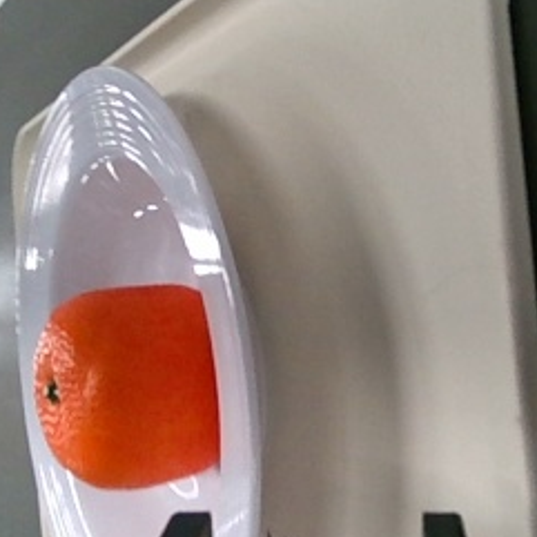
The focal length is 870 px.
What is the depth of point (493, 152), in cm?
18.2
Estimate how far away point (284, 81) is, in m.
0.260
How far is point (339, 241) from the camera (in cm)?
24.0
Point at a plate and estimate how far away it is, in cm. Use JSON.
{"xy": [119, 208], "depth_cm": 34.3}
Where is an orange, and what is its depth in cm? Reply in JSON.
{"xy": [125, 375], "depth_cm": 25.5}
